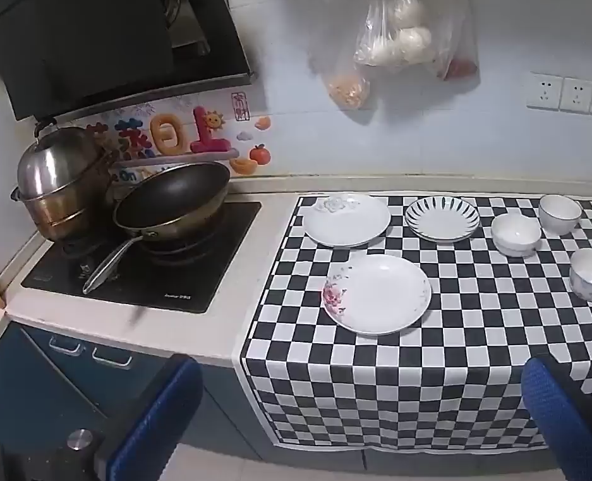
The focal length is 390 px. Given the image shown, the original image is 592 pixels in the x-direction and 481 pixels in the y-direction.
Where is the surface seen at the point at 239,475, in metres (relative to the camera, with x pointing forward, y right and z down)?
(1.283, -0.250, 0.893)

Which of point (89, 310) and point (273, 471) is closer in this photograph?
point (89, 310)

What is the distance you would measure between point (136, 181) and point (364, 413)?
1.093 meters

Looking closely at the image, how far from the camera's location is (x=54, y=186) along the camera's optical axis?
0.930 m

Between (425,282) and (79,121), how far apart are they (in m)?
1.278

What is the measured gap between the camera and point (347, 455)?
41.62 inches

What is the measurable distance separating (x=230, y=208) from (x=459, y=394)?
0.807 metres

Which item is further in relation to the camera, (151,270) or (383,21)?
(151,270)

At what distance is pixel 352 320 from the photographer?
0.744 m

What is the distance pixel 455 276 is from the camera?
0.793m

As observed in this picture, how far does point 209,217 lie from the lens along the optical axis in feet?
3.006

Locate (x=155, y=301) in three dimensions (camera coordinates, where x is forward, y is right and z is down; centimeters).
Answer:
(88.9, -34.5, 14.4)

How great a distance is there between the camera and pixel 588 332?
598 mm

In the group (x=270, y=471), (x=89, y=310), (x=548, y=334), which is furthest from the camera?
(x=270, y=471)

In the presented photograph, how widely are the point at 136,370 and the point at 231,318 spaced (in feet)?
1.035

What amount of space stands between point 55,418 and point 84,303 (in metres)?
0.628

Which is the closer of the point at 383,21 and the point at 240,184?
the point at 383,21

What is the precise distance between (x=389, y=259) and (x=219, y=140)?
63.6 centimetres

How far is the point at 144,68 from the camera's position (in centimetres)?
76.6

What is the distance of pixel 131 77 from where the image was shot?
31.40 inches

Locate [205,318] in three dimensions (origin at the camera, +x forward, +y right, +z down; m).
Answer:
(0.829, -0.202, 0.169)

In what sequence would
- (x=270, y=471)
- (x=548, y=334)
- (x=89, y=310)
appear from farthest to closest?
(x=270, y=471) → (x=89, y=310) → (x=548, y=334)

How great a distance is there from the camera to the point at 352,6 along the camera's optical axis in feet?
2.554
